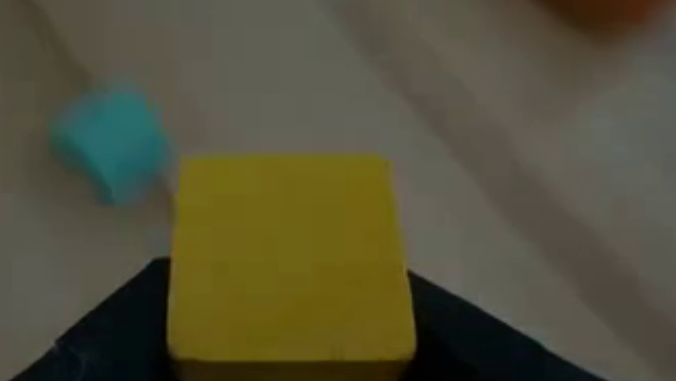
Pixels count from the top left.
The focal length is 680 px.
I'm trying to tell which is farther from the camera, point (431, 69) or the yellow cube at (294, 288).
point (431, 69)
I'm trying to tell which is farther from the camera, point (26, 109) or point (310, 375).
point (26, 109)
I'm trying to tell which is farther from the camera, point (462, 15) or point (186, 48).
point (462, 15)
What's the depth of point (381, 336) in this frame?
8.3 cm
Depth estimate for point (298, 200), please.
9.2 cm
